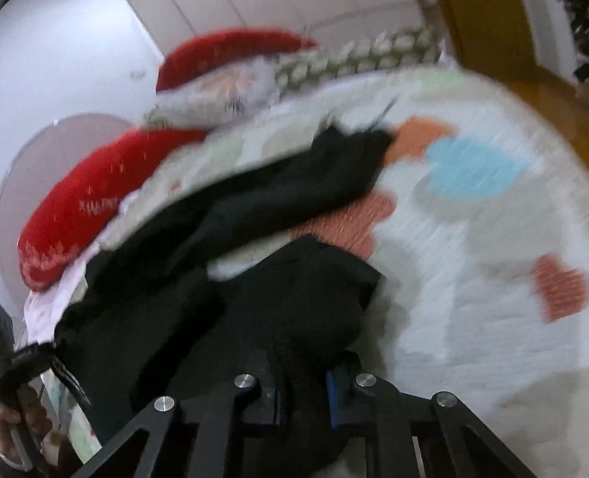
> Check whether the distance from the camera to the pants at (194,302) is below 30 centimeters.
yep
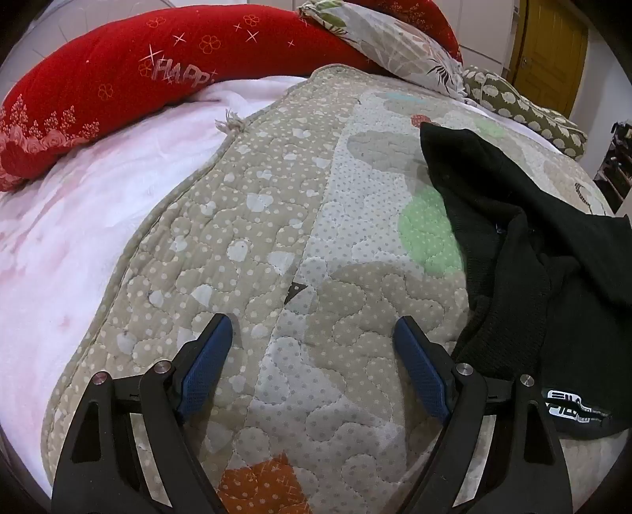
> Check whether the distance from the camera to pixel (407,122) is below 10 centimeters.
nope
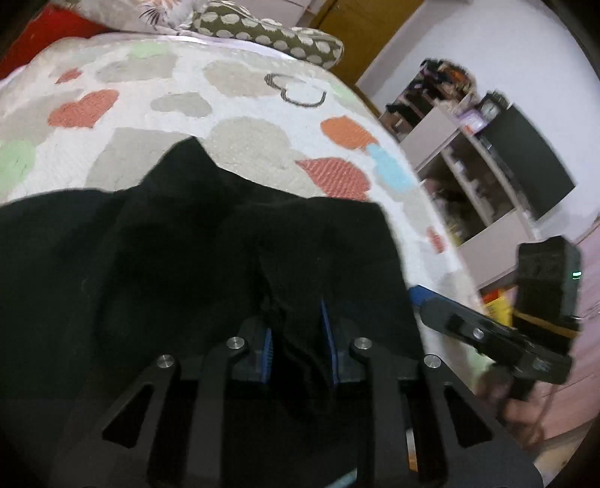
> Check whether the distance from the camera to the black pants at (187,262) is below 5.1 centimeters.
nope
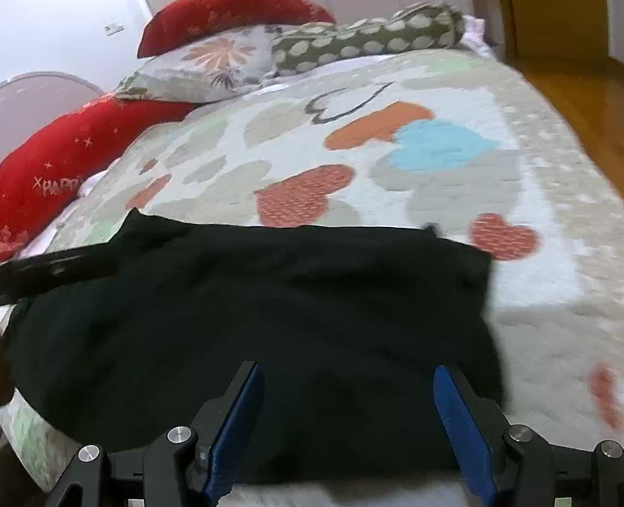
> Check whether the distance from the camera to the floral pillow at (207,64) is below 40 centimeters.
nope
